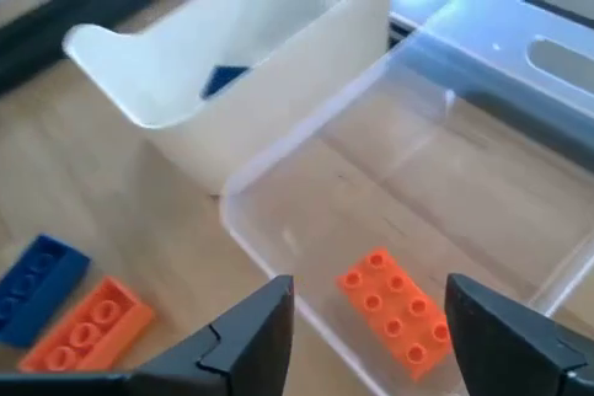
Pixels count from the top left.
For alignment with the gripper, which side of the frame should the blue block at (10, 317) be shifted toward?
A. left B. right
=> B.
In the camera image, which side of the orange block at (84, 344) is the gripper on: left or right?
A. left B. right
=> B.
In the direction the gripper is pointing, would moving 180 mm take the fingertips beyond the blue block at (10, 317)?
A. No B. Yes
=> B.
